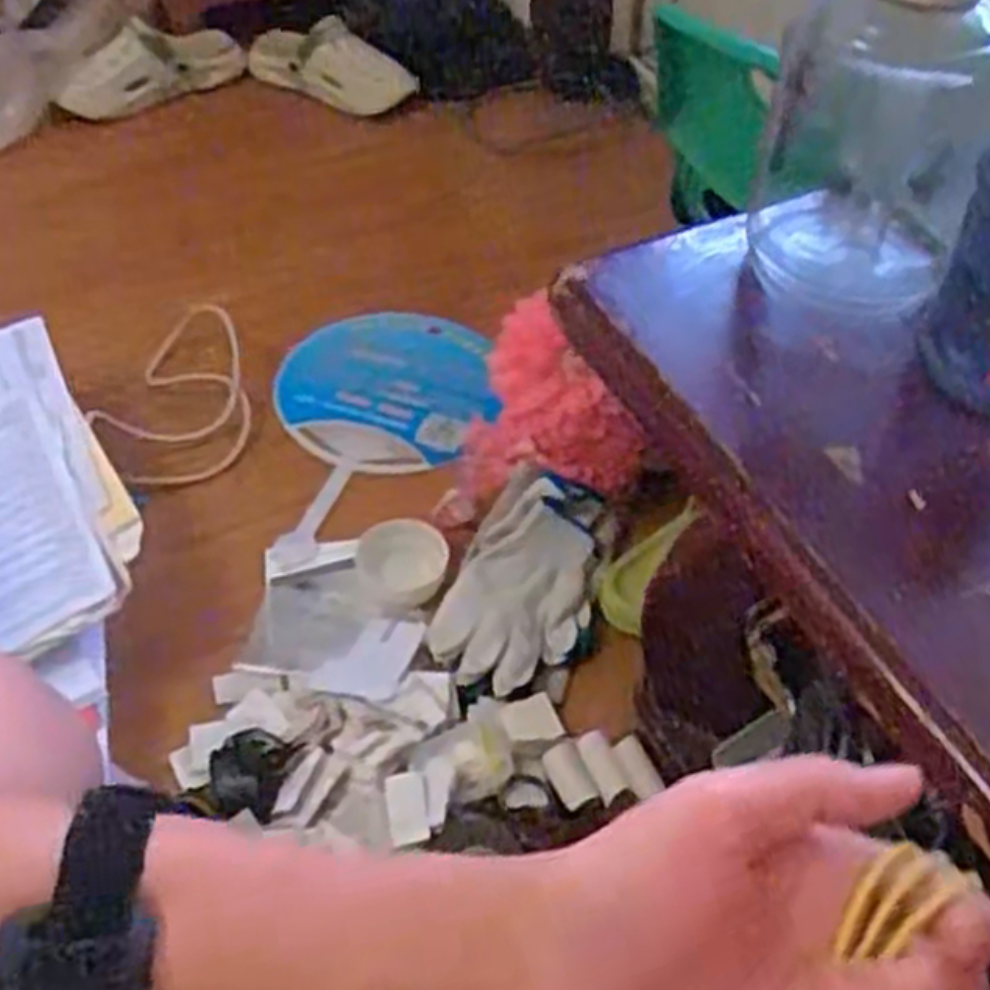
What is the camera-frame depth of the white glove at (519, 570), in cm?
111.3
